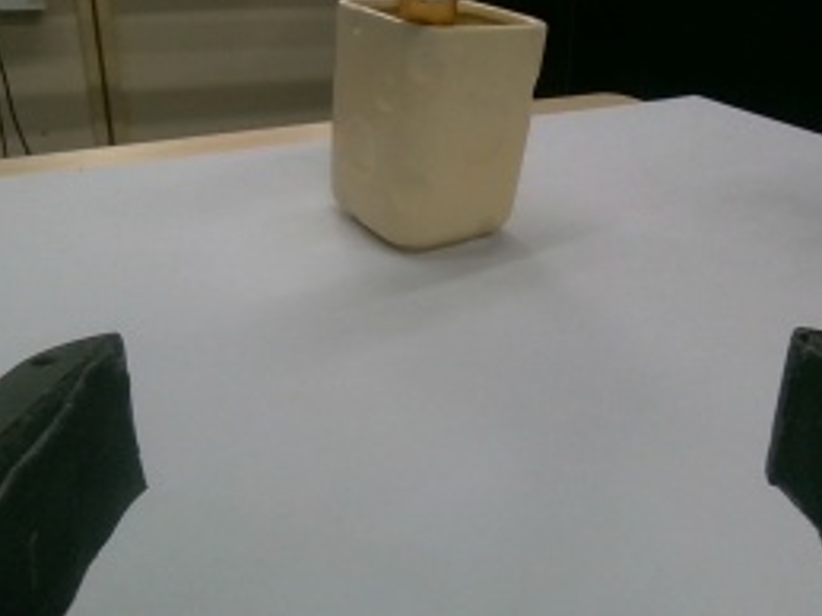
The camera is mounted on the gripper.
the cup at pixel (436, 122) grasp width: 10 centimeters
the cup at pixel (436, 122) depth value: 31 centimeters
